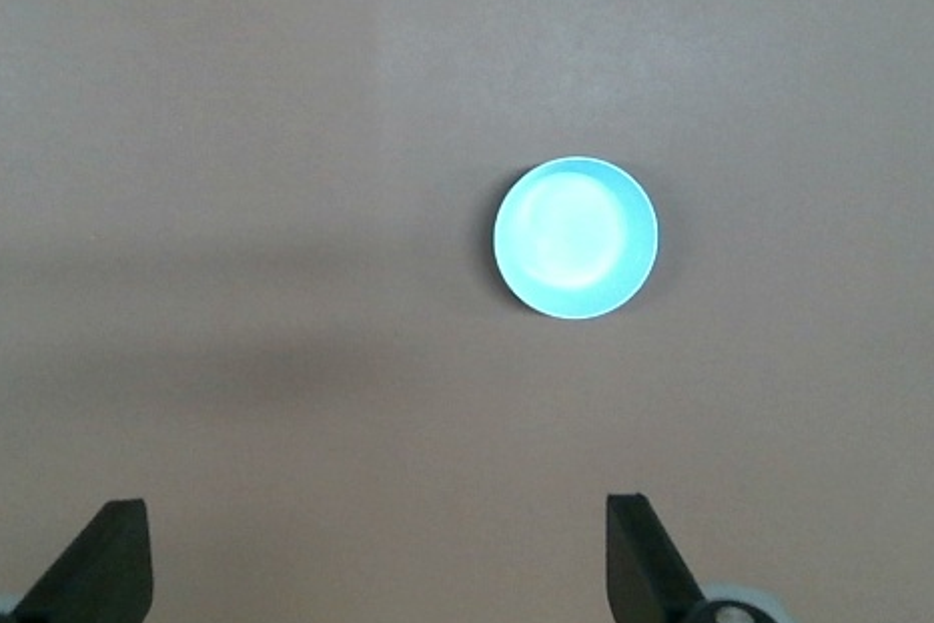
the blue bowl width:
121 mm
